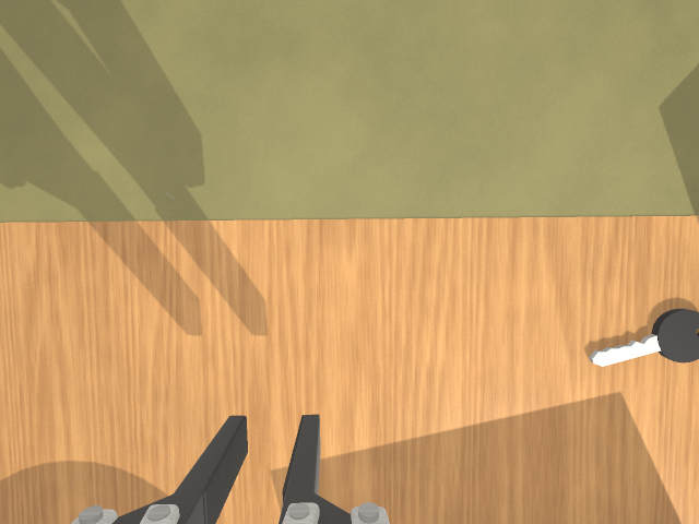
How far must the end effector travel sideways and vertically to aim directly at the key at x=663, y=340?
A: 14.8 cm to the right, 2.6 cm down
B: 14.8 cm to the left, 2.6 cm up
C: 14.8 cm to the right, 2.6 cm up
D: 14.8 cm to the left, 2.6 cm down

C

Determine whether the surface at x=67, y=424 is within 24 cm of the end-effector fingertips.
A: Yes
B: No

A

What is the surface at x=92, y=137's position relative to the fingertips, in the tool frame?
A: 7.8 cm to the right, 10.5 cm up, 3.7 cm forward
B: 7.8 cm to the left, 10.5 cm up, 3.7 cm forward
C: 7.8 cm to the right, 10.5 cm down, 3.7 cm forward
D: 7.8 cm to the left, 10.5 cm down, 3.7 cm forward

B

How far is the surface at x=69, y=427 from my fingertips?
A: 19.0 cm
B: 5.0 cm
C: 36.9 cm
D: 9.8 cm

D

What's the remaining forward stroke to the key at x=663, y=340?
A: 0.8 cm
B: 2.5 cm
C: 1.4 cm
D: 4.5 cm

B

